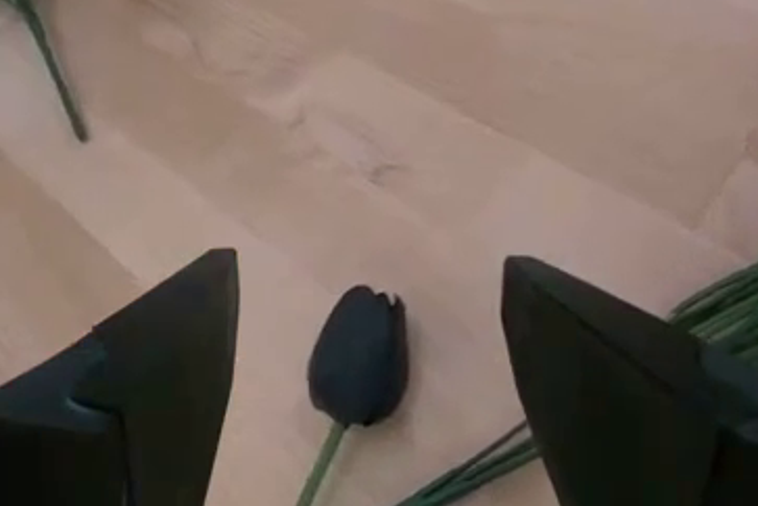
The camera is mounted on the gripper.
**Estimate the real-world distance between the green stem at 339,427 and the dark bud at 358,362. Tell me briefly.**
Approximately 1.1 inches.

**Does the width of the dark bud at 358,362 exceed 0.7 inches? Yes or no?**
yes

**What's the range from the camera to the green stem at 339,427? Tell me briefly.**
9.2 inches from the camera.

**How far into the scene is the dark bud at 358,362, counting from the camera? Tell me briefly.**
It's about 8.7 inches away.

